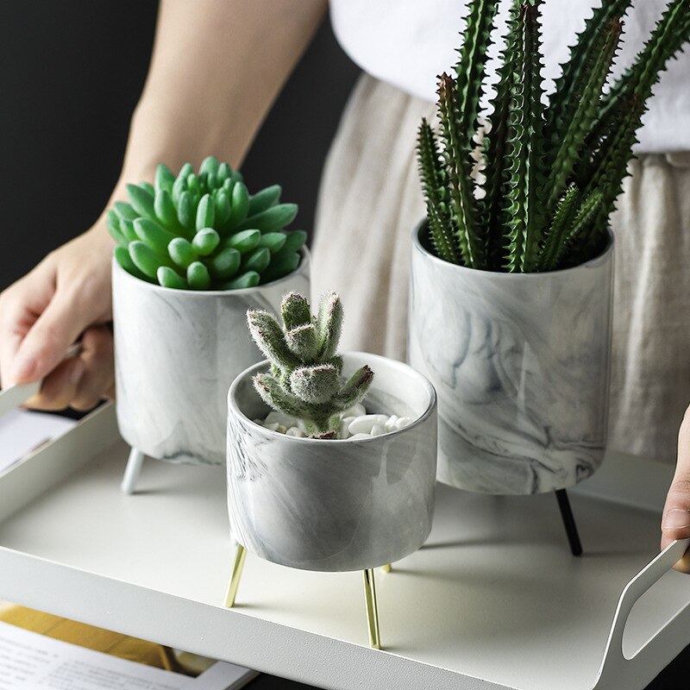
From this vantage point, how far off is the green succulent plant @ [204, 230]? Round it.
32 inches

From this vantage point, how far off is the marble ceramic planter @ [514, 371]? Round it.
31 inches

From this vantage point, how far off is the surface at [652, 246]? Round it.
38 inches

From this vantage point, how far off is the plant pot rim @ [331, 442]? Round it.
28 inches

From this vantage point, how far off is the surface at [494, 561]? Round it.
33 inches

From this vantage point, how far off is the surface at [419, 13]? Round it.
38 inches

